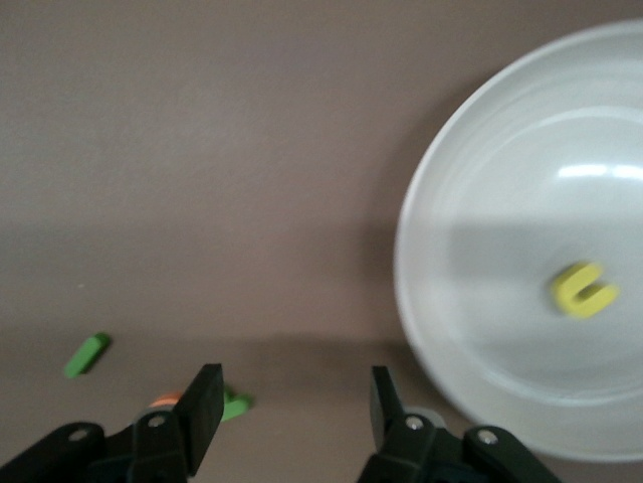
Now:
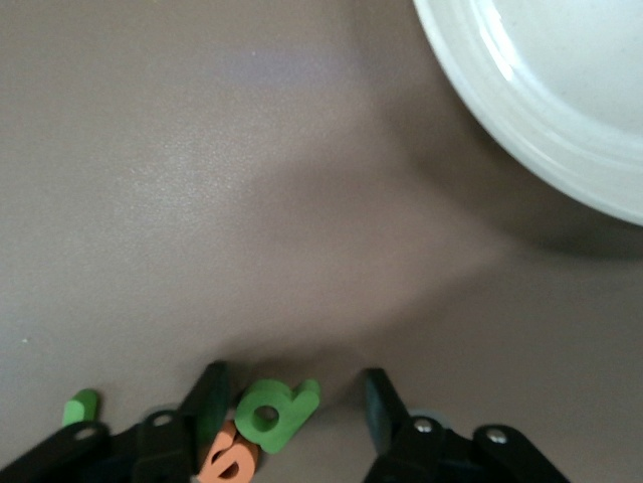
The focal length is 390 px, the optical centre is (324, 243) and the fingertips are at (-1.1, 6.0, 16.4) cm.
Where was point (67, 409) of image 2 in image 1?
[87, 343]
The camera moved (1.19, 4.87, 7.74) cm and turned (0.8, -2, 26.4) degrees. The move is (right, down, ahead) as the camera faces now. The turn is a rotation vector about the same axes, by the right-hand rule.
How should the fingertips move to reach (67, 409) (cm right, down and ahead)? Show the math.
In image 1: (87, 343)
Lens distortion: small
Corrected for the turn = (87, 343) rotated by (-0.8, 2, -26.4) degrees = (173, 438)
Disparity in x = 173 - 67 = 106 px
Pixels from centre = 173 - 324 = -151 px
Depth = (focal length × move right - pixels from centre × move ahead) / disparity = (390 × 1.19 - (-151) × 7.74) / 106 = (464.1 - (-1168.74)) / 106 = 1632.84 / 106 = 15.4 cm
Right of the camera ≈ -10.3 cm
Down from the camera ≈ 6.6 cm
From the fingertips = (right, down, depth) - fingertips = (-10.3, 6.6, 15.4) - (-1.1, 6.0, 16.4) = (-9.2, 0.6, -1.0) cm
Between the fingers? no
